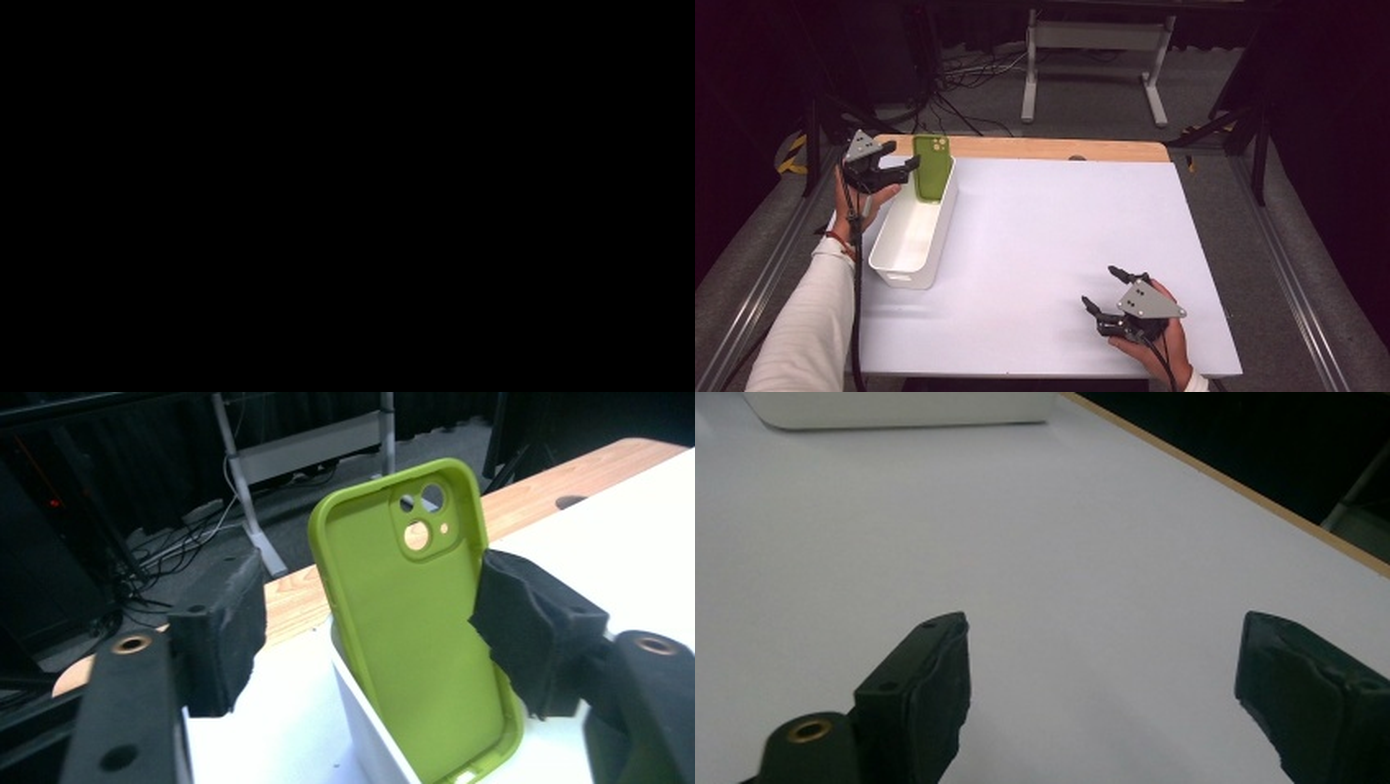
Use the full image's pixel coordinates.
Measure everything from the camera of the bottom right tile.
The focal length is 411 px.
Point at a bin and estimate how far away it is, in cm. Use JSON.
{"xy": [905, 405], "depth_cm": 32.9}
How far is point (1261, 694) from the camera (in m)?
0.093
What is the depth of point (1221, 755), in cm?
17.8
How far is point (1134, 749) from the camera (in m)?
0.170
